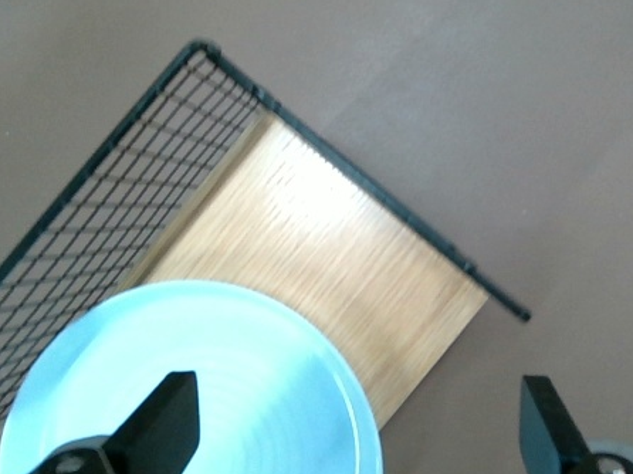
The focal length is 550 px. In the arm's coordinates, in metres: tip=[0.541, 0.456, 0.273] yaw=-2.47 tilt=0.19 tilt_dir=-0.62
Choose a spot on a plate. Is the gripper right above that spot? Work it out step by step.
Plate: pixel (288, 456)
Where the gripper would land: (391, 320)
Gap right in the image ≈ -0.053 m
Gap up in the image ≈ -0.068 m
Image right, in the arm's axes = (cos(yaw), sin(yaw)) = (cos(-2.47), sin(-2.47)) = (-0.783, -0.622)
Image up, in the arm's axes = (-sin(yaw), cos(yaw)) = (0.622, -0.783)
Move = gap right * image right + gap up * image up = -0.053 * (-0.783, -0.622) + (-0.068) * (0.622, -0.783) = (-0.001, 0.086) m
Goal = tip + move = (0.541, 0.456) + (-0.001, 0.086) = (0.540, 0.542) m
Length of the move = sqrt((-0.001)^2 + 0.086^2) = 0.086 m
Lined up (within 0.02 m)? 0.086 >= 0.02, so no
